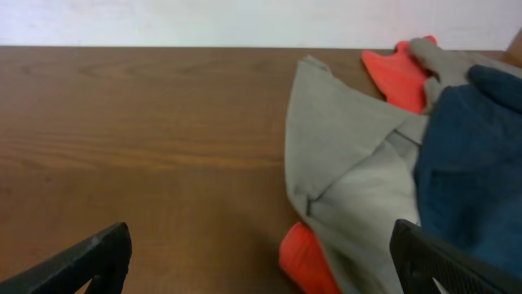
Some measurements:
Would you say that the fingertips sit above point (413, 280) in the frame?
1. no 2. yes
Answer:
2
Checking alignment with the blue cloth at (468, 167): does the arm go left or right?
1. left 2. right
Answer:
2
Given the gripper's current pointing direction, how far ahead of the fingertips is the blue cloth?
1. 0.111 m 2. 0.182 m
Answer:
2
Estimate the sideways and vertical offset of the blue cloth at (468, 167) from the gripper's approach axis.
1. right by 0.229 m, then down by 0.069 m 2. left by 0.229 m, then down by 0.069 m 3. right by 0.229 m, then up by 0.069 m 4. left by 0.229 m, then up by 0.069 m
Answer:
1
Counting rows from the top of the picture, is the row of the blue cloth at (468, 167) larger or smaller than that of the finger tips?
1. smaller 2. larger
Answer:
1
